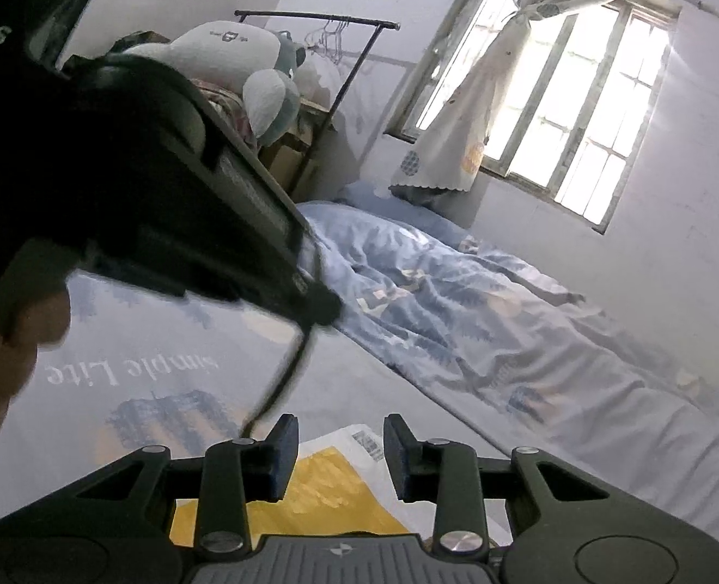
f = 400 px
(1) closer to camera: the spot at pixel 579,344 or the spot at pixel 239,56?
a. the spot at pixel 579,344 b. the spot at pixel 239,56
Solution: a.
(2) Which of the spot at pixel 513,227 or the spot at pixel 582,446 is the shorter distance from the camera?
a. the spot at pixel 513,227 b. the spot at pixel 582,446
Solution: b.
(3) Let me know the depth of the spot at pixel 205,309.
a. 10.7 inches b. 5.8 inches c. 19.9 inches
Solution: c.
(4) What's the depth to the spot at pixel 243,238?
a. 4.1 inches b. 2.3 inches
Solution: a.
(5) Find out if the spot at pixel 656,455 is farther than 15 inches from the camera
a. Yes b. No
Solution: a.
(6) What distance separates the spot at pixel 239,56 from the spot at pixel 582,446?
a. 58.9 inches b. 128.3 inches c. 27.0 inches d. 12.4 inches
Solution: a.
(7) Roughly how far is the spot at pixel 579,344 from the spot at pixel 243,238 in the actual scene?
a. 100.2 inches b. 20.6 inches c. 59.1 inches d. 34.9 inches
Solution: d.
